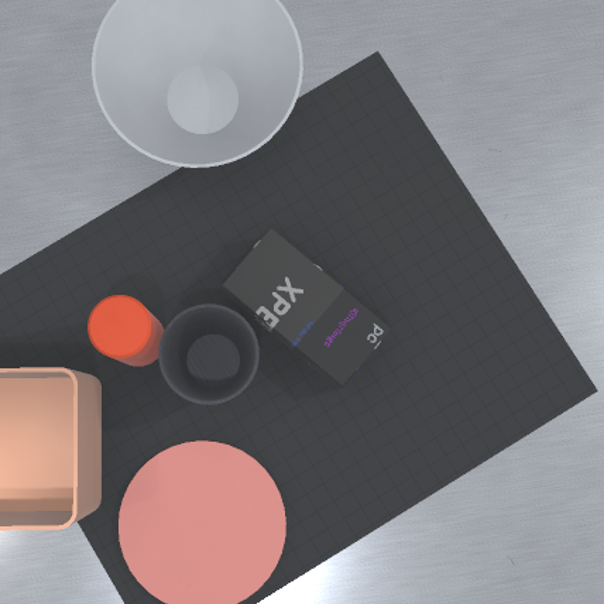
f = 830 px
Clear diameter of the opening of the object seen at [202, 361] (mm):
49 millimetres
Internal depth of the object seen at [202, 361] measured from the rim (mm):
50 millimetres
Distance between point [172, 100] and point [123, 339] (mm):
164 millimetres
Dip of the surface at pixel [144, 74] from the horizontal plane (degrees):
54°
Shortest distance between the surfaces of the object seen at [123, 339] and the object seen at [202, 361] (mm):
4 millimetres
